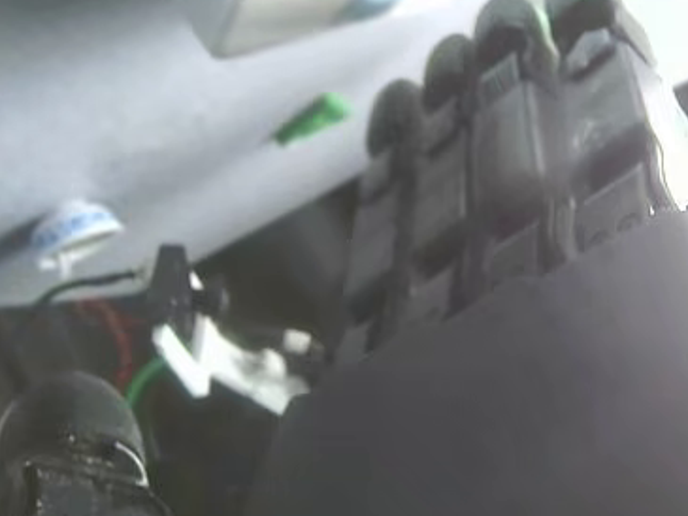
Q1. Please tell me the depth of the surface at [189, 2] as seen from the camera. (in meters)
A1. 0.147

Q2. Guess how far the surface at [106, 12] is from the lens. (in meters)
A2. 0.177

Q3. The surface at [0, 95] to the surface at [106, 12], how far? (in meters)
A3. 0.044

